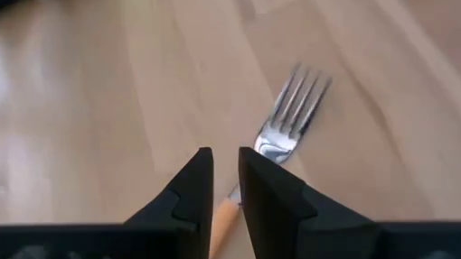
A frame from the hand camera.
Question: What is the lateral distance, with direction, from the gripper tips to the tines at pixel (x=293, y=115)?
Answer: 47 mm to the right

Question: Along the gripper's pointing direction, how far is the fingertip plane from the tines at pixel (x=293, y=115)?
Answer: Roughly 75 mm

